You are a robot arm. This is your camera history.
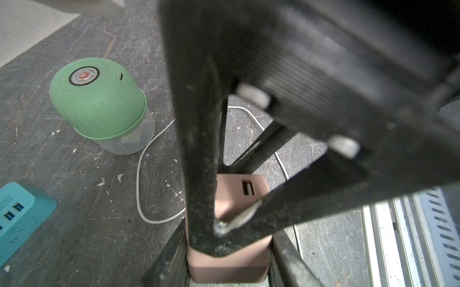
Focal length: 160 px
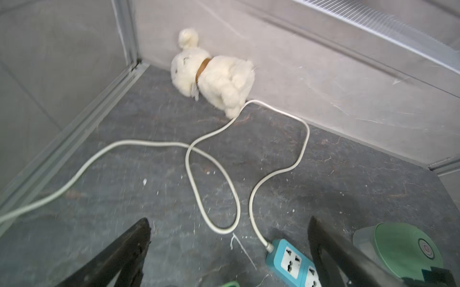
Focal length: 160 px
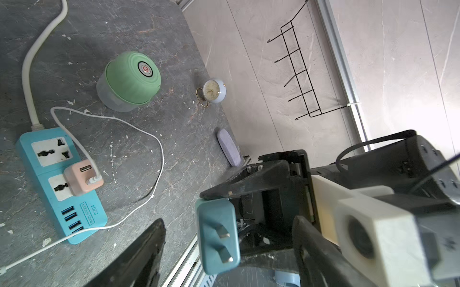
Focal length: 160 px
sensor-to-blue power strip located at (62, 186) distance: 22.8 cm
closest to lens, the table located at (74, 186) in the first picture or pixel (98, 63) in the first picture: pixel (98, 63) in the first picture
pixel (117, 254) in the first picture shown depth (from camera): 19.1 cm
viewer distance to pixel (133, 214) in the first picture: 21.2 cm
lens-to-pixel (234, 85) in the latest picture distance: 74.6 cm
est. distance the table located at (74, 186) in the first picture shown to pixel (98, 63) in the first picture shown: 16.3 cm
